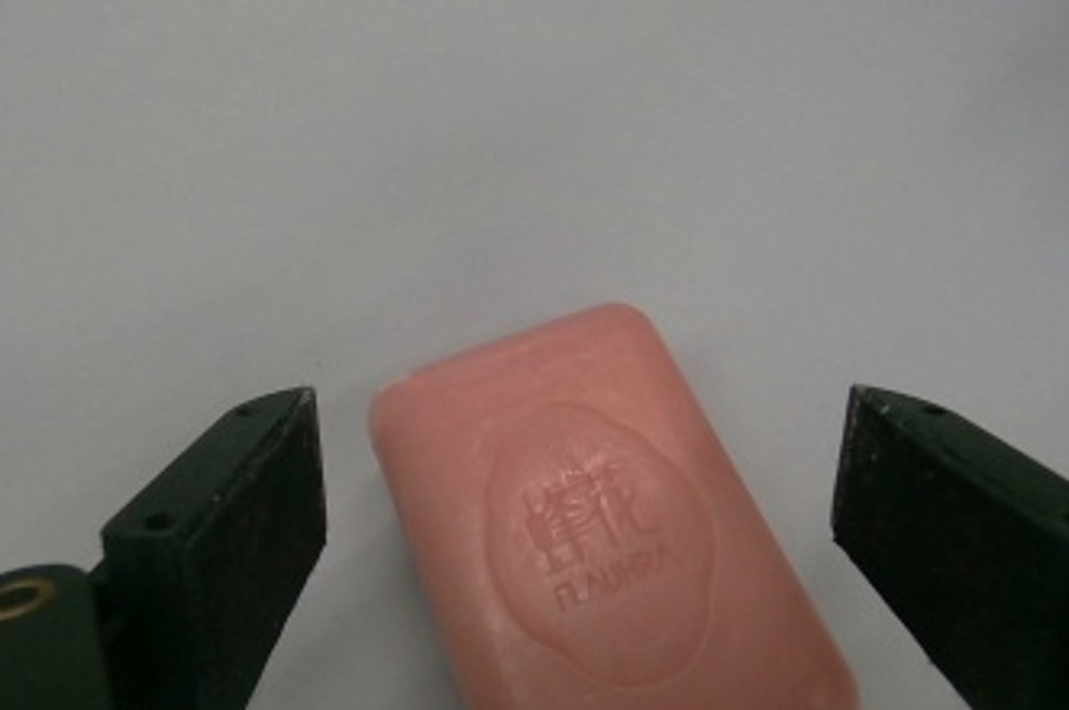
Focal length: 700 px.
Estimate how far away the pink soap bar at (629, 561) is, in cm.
10.7
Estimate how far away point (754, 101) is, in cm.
18.2
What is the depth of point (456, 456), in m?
0.111
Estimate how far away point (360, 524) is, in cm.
13.4
